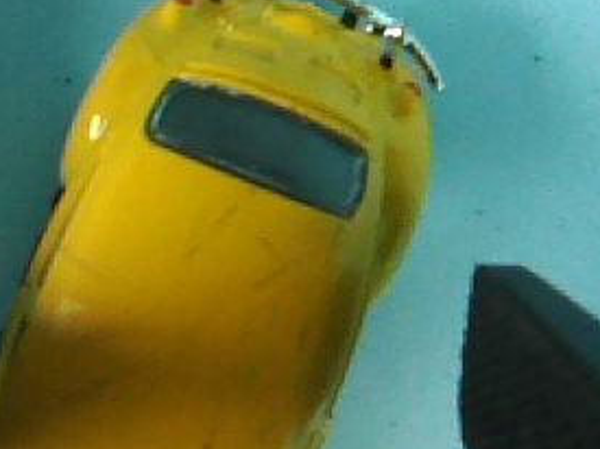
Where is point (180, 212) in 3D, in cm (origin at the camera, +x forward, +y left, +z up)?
(12.1, 1.4, 0.1)

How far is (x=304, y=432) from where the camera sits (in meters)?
0.124

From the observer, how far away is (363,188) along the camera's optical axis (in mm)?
127

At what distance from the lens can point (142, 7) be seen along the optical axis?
162 mm

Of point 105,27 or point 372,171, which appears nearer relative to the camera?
point 372,171

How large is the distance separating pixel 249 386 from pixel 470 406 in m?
0.023

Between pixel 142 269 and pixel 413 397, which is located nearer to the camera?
pixel 142 269

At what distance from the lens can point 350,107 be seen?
0.430 feet

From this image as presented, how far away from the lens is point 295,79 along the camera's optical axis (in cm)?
12.9

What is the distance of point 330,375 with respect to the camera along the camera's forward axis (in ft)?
0.409

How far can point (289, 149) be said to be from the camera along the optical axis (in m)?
0.124

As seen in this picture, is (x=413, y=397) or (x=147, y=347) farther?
(x=413, y=397)

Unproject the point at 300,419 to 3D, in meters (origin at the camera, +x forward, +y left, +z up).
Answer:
(0.123, 0.000, -0.021)

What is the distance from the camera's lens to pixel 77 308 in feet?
0.395

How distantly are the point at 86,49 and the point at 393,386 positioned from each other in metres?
0.070

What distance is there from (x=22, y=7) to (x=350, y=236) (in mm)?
70

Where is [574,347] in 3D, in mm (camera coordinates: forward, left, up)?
(96, -23, -10)

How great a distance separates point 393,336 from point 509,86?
0.140 ft

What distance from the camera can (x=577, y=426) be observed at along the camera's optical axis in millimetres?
93

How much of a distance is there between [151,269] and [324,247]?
0.77 inches
